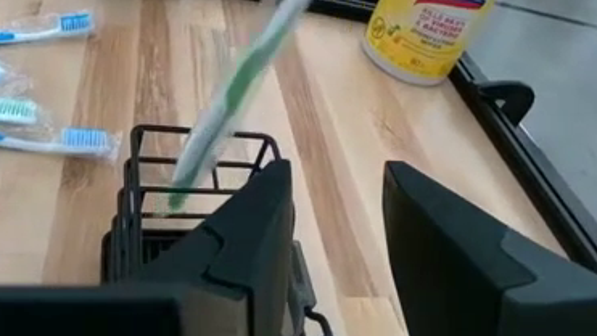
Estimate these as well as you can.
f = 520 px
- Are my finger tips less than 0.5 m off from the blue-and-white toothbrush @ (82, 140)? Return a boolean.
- True
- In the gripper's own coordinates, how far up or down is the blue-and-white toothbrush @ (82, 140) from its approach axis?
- 0.101 m down
